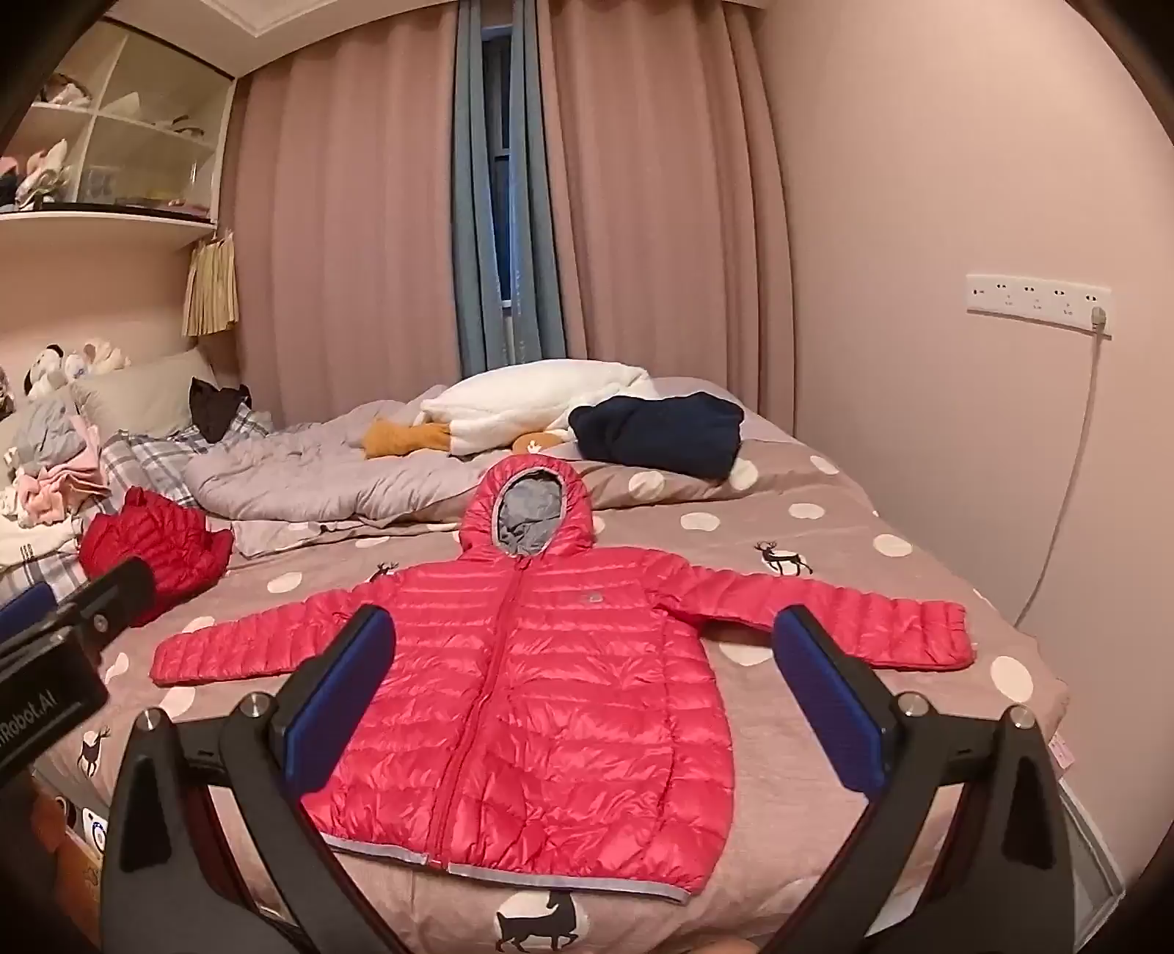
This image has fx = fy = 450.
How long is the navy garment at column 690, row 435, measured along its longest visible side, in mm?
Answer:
Best guess, 336 millimeters.
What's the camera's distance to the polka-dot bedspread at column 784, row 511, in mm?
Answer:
Looks like 755 millimeters.
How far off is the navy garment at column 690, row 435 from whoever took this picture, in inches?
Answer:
It's roughly 33.2 inches from the lens.
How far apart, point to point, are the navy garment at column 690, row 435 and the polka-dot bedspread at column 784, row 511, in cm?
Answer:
Approximately 23.0 centimeters.
